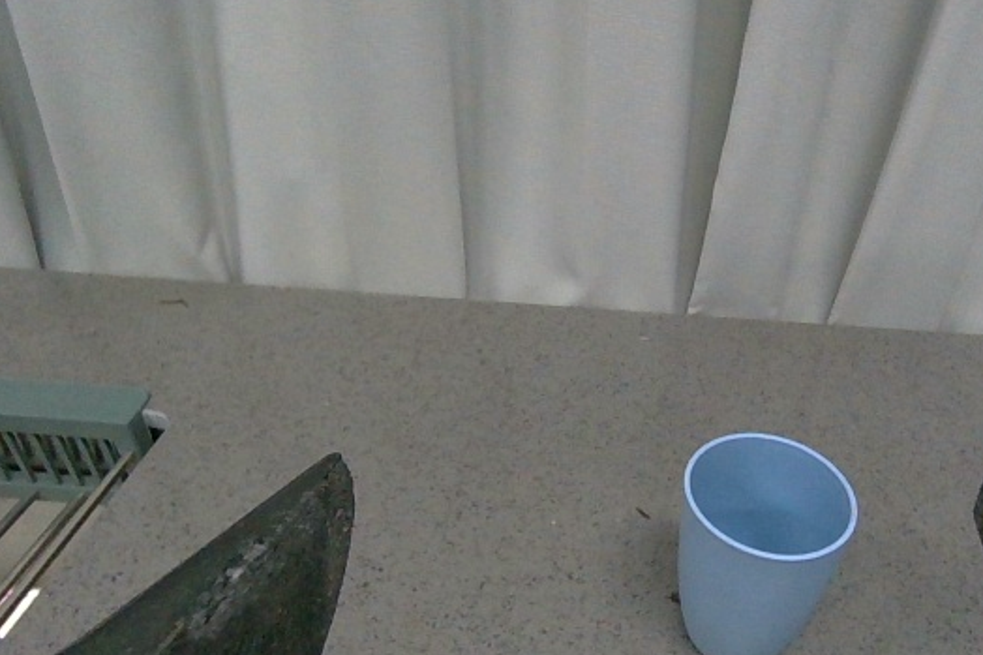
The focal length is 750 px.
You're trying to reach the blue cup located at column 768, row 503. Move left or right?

right

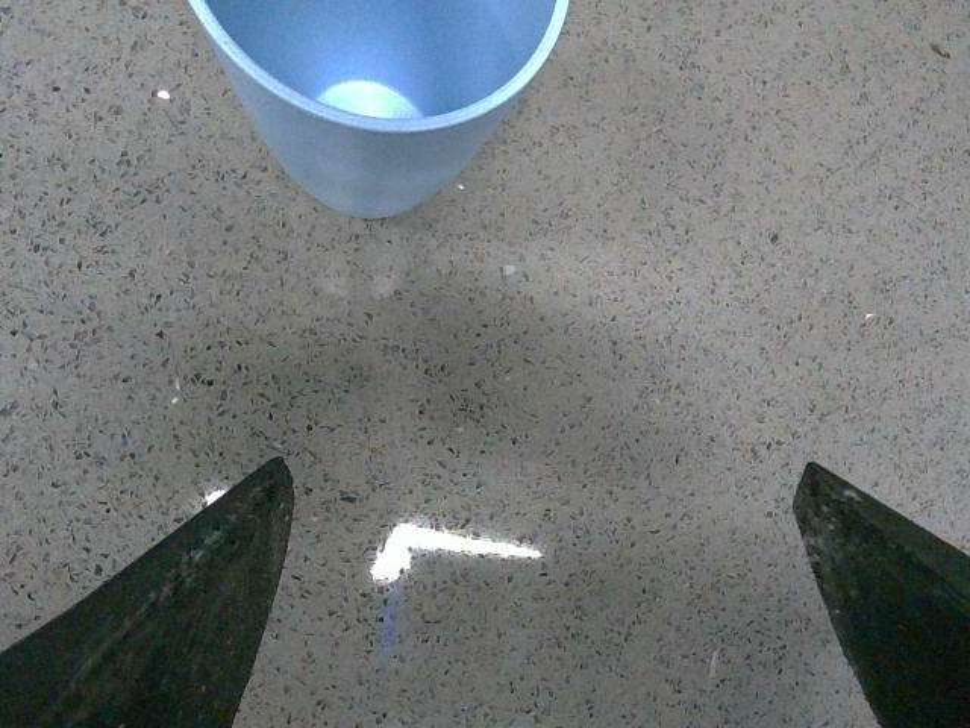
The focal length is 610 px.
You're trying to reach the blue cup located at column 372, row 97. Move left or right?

left

